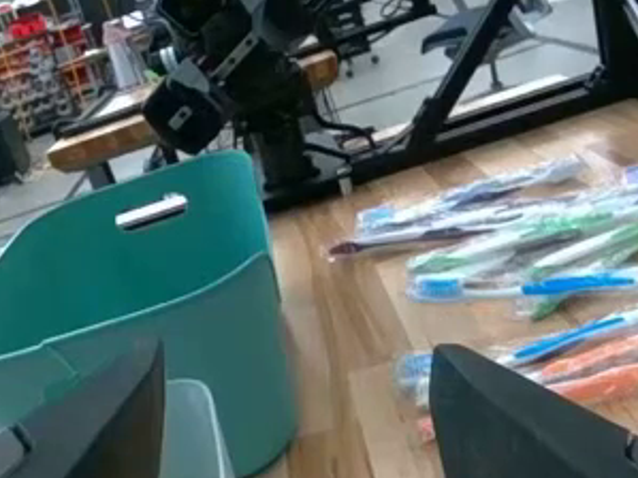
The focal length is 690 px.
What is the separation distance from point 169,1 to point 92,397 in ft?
1.697

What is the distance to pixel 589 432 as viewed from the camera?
77 millimetres

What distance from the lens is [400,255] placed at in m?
0.506

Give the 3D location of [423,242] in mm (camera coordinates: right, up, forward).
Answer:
(74, -3, 513)

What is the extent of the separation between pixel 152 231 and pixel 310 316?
0.581 ft

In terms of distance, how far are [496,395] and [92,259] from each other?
51.2 cm

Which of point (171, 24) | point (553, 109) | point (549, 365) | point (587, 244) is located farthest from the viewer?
point (553, 109)

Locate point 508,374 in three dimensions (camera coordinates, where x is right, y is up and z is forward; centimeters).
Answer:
(2.5, -1.8, 9.4)

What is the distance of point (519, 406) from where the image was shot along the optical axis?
3.30 inches

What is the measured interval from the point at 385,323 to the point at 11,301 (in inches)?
9.86

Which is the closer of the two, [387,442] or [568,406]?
[568,406]

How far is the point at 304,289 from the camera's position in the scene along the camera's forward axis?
501 mm

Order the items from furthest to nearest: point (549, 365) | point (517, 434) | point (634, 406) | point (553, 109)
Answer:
point (553, 109)
point (549, 365)
point (634, 406)
point (517, 434)

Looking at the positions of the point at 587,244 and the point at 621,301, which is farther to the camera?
the point at 587,244

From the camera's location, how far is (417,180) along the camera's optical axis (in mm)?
654

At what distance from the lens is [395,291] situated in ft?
1.517

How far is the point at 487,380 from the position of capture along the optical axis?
0.092 meters

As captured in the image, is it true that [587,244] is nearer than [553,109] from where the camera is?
Yes

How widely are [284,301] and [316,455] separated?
163mm

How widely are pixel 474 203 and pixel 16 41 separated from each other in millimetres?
4371

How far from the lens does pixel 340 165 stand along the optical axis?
2.318 ft

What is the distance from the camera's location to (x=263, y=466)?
0.340 m

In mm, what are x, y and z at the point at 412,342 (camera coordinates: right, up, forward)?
(52, -60, 403)
